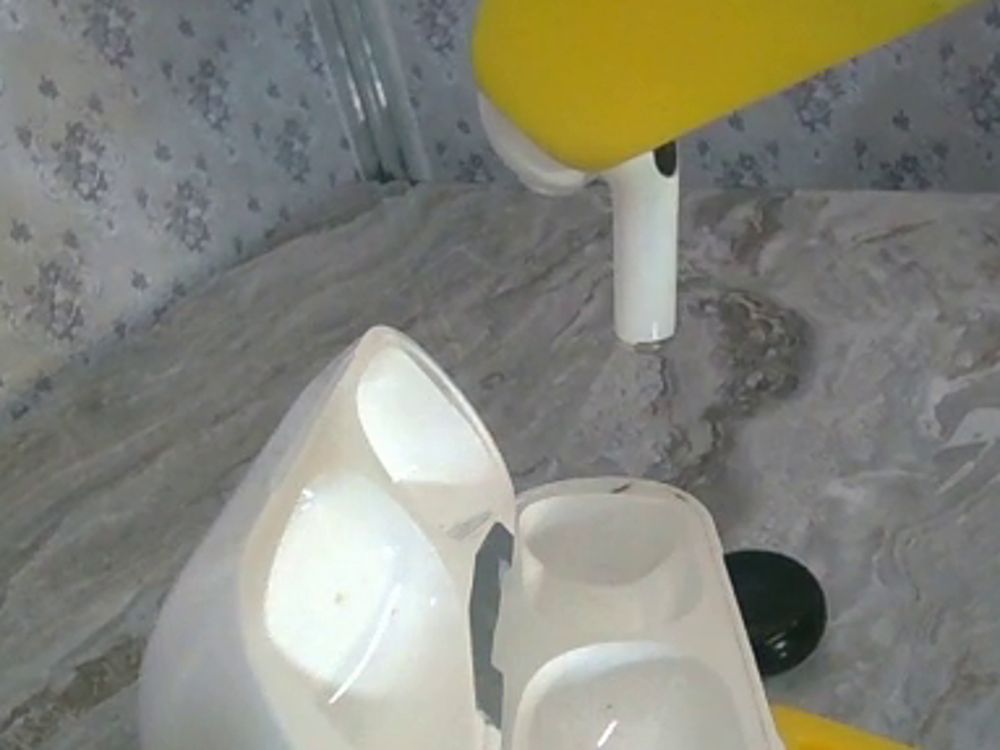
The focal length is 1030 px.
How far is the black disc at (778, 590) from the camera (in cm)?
36.1
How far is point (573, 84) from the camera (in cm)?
6.2
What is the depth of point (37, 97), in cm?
59.6
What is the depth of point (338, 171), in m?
0.840
